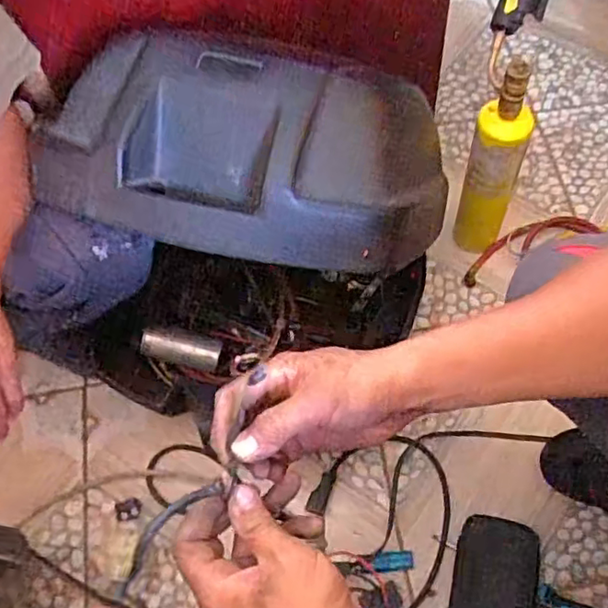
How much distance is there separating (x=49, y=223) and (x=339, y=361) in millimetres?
355

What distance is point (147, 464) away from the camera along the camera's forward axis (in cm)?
85.4

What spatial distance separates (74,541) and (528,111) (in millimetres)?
1010

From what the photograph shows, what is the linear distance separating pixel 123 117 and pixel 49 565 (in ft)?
1.827

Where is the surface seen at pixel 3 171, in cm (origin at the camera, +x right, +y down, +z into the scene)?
(-26.9, -11.8, 62.1)

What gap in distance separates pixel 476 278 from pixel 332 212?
1.579 ft

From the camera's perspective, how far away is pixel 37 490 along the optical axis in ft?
2.850

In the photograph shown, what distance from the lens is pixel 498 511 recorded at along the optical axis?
30.51 inches

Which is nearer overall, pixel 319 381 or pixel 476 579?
pixel 319 381

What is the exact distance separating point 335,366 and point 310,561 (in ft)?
0.404

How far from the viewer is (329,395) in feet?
1.259

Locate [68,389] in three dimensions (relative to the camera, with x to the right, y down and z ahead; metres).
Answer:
(-0.329, 0.128, 0.924)

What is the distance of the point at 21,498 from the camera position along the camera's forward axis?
0.854 metres

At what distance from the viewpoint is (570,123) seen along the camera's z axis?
3.570ft

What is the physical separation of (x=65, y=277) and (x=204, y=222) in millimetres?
197

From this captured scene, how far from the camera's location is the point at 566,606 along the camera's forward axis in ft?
2.276

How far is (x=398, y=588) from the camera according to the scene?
730 millimetres

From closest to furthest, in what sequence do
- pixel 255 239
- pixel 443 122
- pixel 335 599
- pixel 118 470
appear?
pixel 335 599, pixel 255 239, pixel 118 470, pixel 443 122

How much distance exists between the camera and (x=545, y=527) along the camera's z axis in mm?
756

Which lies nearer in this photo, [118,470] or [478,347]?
[478,347]

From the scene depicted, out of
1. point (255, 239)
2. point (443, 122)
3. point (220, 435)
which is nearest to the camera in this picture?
point (220, 435)

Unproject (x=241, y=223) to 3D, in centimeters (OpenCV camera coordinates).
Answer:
(-4.9, -6.6, 54.2)
